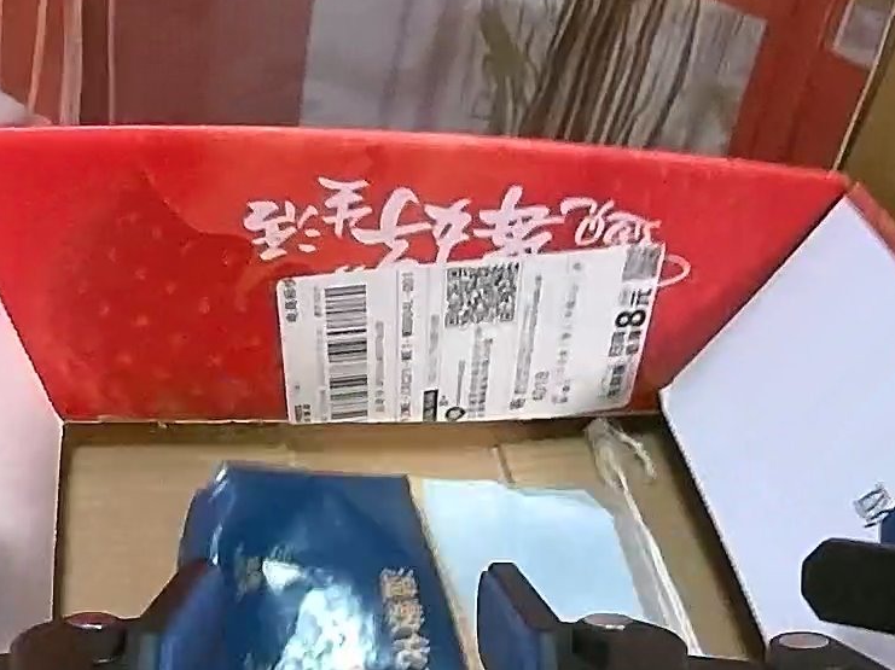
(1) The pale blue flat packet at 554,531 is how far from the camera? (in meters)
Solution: The pale blue flat packet at 554,531 is at a depth of 0.303 meters.
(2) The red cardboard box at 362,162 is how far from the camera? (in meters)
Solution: The red cardboard box at 362,162 is at a depth of 0.258 meters.
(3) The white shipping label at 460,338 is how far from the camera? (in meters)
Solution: The white shipping label at 460,338 is at a depth of 0.306 meters.
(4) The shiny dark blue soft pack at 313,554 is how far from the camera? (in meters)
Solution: The shiny dark blue soft pack at 313,554 is at a depth of 0.247 meters.
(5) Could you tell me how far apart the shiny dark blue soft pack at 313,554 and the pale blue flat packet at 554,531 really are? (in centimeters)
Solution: The straight-line distance between the shiny dark blue soft pack at 313,554 and the pale blue flat packet at 554,531 is 9.9 centimeters.
